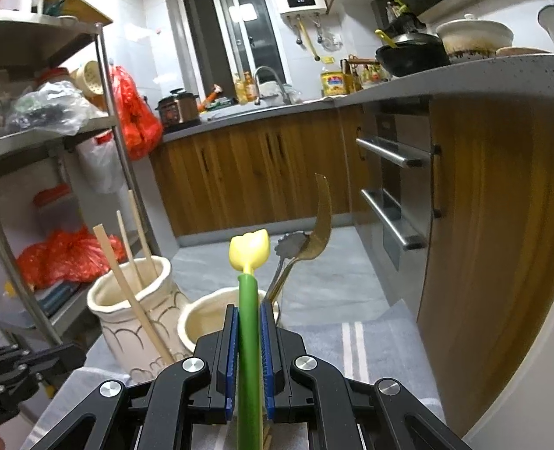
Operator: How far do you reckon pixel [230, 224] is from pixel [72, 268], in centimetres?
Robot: around 121.9 cm
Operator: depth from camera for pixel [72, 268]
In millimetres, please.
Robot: around 538 mm
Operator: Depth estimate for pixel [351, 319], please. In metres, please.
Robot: around 0.962 m
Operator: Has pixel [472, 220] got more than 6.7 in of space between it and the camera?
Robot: yes
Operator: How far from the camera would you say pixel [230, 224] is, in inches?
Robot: around 68.2 in
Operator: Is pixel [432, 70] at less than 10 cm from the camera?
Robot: no
